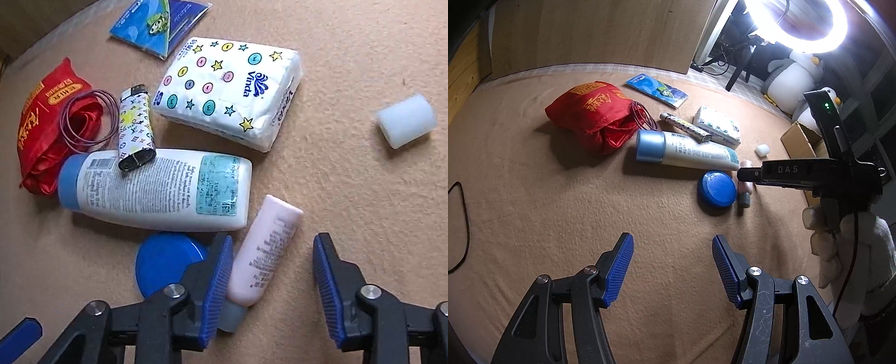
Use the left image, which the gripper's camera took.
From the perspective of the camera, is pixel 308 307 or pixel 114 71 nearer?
pixel 308 307

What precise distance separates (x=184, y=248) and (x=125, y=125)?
0.082 metres

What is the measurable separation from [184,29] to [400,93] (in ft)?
0.539

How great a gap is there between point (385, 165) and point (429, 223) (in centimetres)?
3.8

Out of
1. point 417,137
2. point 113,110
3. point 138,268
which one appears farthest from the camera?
point 113,110

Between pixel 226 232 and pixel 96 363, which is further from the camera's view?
pixel 226 232

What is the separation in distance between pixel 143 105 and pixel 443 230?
0.192 m

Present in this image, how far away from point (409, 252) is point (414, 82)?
9.5 centimetres

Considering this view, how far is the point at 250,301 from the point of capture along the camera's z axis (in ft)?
0.392

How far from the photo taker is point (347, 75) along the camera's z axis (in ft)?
0.442

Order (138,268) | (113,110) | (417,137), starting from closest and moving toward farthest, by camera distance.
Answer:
(417,137)
(138,268)
(113,110)

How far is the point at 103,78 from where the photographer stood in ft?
0.736

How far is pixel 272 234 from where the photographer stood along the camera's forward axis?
0.117 m

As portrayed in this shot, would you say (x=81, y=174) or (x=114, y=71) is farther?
(x=114, y=71)

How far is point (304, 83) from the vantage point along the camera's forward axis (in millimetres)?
144

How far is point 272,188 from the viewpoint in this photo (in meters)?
0.140

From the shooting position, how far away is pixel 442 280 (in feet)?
0.309

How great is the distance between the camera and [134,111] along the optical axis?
16.4 centimetres

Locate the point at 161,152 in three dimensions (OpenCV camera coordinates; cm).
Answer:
(-3.5, -1.6, 14.8)

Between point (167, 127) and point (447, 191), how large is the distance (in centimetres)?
17.4

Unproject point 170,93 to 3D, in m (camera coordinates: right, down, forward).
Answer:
(-0.031, -0.049, 0.145)

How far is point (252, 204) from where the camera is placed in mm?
143

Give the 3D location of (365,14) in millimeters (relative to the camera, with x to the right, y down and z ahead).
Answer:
(90, -114, 137)
